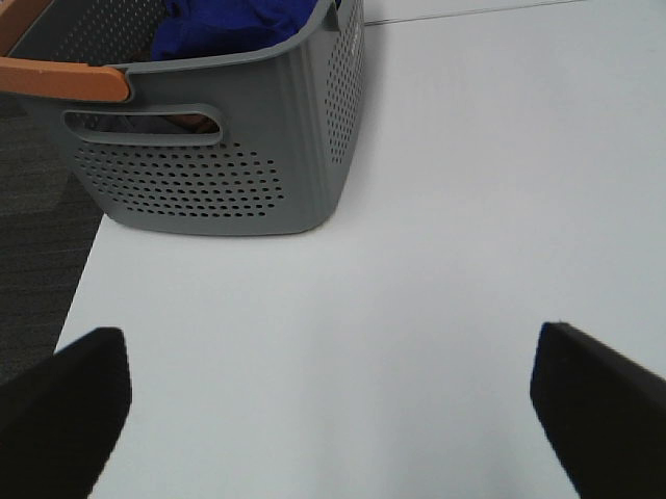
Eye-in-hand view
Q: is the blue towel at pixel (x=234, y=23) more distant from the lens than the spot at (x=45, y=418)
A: yes
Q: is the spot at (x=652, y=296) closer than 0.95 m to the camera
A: yes
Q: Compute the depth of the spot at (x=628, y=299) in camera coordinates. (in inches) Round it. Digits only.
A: 15
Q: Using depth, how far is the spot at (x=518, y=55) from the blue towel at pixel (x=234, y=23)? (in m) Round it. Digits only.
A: 0.33
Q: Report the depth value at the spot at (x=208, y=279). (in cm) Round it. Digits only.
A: 45
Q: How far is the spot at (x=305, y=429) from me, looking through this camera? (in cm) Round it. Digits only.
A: 36
